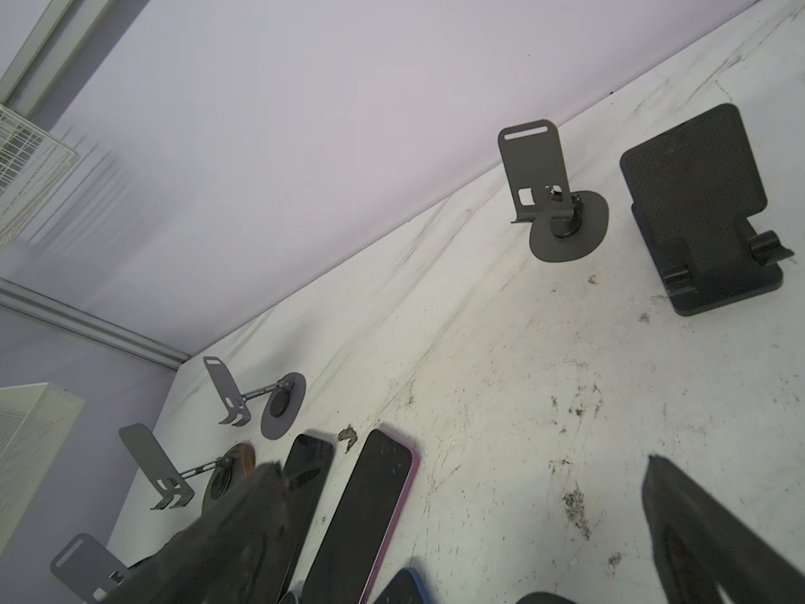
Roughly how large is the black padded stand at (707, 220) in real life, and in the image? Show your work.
Actual size ≈ 12.5 cm
Edge pixels: (672, 128), (738, 299)
Size in the image = sqrt((738 - 672)^2 + (299 - 128)^2) = 183 px
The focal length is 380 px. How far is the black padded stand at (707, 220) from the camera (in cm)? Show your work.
Depth = focal length * actual size / size in the image = 380 * 12.5 / 183 = 26.0 cm
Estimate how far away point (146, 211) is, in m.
0.56
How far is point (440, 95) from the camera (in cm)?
47.2
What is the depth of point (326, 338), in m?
0.53
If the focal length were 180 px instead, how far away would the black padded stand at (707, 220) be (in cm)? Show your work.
Depth = focal length * actual size / size in the image = 180 * 12.5 / 183 = 12.3 cm
